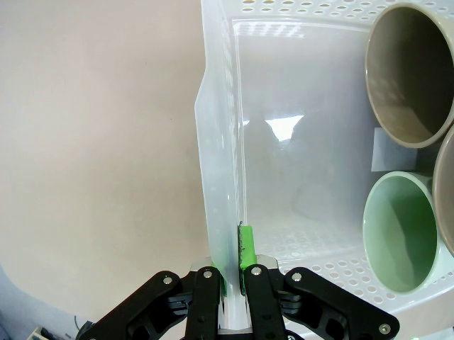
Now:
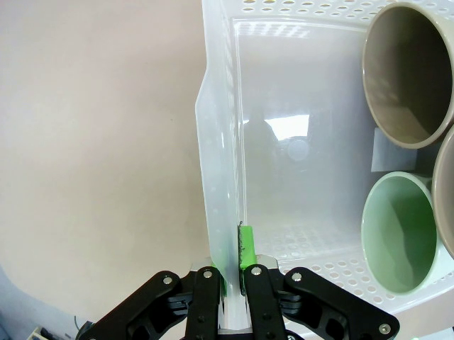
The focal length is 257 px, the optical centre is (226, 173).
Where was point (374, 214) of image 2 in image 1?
[372, 213]
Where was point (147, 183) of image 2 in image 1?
[147, 183]
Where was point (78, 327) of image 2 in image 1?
[78, 327]
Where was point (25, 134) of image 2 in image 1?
[25, 134]
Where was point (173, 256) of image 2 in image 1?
[172, 256]
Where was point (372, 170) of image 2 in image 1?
[372, 170]
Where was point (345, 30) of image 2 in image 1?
[344, 29]
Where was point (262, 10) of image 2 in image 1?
[262, 10]
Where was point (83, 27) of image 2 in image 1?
[82, 28]
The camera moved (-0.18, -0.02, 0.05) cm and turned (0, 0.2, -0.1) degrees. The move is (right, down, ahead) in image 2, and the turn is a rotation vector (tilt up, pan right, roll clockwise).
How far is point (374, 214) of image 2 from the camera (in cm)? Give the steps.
Same point in image 1: (372, 213)
Lens distortion: too large to triangulate
Estimated depth ≈ 17.9 cm
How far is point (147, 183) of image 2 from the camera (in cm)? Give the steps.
Same point in image 1: (147, 183)
Lens distortion: small
Corrected for the turn = (147, 183) rotated by (0, -0.2, 0.1) degrees = (146, 183)
Shift in x = 146 - 147 = -1 px, too small to triangulate
Estimated depth ≈ 23.4 cm
